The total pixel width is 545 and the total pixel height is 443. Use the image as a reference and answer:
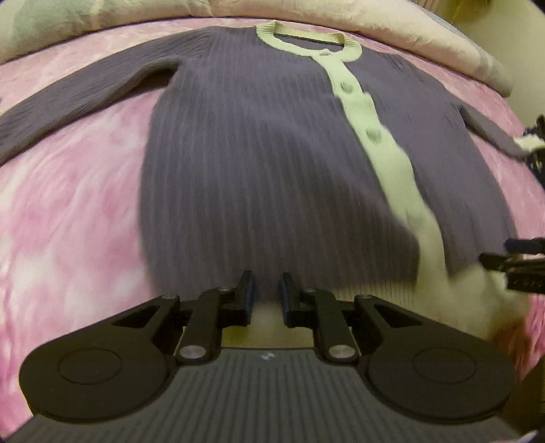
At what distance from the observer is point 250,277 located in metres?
0.13

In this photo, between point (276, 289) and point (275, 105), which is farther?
point (275, 105)

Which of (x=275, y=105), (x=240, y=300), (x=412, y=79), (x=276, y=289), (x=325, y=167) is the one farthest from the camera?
(x=412, y=79)

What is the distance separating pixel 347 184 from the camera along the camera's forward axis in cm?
19.0

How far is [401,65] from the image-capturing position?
394mm

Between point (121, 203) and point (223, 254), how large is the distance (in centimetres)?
9.8

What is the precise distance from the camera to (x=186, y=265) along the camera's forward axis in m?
0.15

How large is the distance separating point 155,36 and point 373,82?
40.4 cm

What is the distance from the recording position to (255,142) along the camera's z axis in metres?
0.21

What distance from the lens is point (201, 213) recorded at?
16.5 cm

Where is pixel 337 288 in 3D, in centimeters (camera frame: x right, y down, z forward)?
(4.5, 5.0, 15.6)

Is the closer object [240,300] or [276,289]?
[240,300]

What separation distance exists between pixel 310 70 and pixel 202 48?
16.1cm

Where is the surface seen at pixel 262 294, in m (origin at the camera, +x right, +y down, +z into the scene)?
(-0.004, 0.051, 0.150)

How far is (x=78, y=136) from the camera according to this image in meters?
0.21

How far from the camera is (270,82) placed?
0.28 meters

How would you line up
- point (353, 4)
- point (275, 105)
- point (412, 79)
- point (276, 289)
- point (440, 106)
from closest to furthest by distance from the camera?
point (276, 289) → point (275, 105) → point (440, 106) → point (412, 79) → point (353, 4)

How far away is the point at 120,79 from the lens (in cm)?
24.6

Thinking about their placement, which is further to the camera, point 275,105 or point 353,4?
point 353,4

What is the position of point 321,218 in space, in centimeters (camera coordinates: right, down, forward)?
(3.7, 0.4, 17.6)

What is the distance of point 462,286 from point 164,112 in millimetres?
325

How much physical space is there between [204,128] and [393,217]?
17.8cm

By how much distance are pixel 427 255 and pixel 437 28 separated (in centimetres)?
82.5
